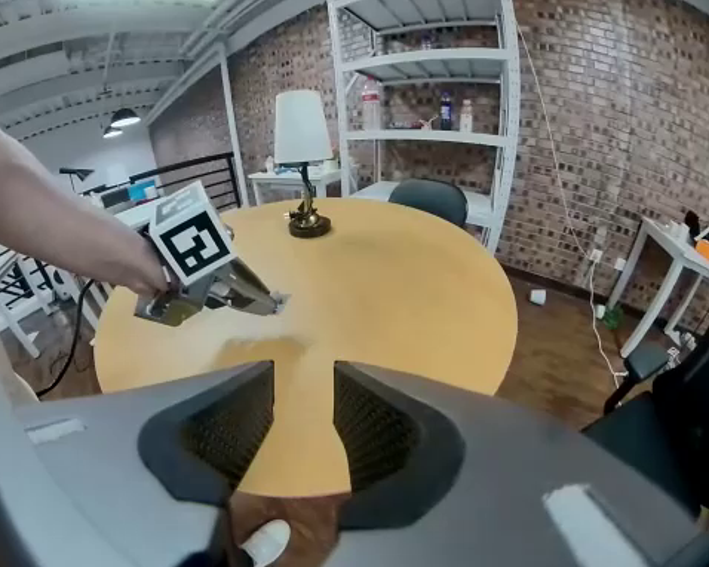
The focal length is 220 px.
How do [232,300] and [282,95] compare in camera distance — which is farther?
[282,95]

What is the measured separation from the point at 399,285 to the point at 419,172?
1.689 metres

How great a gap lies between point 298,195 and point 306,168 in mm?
2013

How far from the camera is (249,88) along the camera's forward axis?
1.972 metres

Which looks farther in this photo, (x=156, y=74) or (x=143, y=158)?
(x=143, y=158)

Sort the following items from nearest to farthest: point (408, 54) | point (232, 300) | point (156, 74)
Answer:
1. point (232, 300)
2. point (408, 54)
3. point (156, 74)

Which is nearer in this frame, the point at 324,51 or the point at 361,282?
the point at 361,282

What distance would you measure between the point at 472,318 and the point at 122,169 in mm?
7470

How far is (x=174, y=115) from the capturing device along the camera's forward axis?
298.6 centimetres

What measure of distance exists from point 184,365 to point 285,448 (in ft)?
0.631

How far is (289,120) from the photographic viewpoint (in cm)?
43.6

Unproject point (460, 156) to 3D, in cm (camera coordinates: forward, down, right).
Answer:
(154.3, -94.5, 85.8)

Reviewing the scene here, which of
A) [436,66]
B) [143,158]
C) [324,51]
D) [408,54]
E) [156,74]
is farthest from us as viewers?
[143,158]

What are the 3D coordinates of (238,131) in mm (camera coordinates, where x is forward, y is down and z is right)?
(2452, -2163, -1594)

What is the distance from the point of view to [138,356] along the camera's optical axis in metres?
0.257

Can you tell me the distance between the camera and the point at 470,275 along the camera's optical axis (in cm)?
46.6

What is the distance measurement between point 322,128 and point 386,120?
5.140 feet

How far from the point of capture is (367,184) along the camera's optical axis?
2027 millimetres

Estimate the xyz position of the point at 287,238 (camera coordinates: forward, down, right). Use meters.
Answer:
(0.621, -0.131, -0.195)

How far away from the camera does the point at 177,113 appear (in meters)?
2.913

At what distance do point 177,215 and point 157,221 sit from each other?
2.4cm

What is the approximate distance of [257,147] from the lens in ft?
8.059

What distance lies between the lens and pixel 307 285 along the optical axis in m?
0.436
